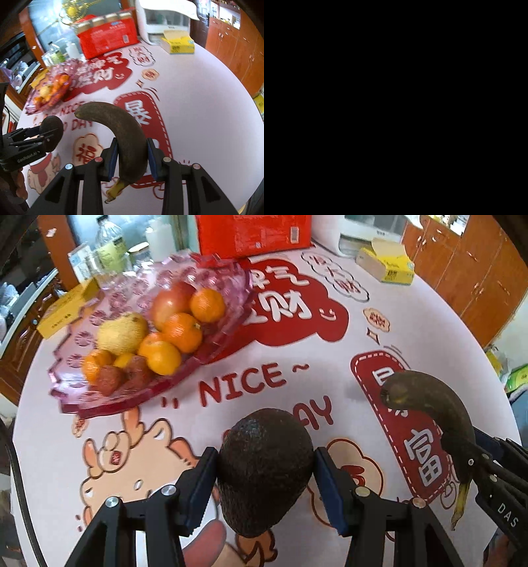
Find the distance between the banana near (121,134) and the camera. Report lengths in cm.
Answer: 10.4cm.
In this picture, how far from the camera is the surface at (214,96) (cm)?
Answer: 20.9cm.
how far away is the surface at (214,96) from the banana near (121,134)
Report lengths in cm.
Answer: 27.0cm.
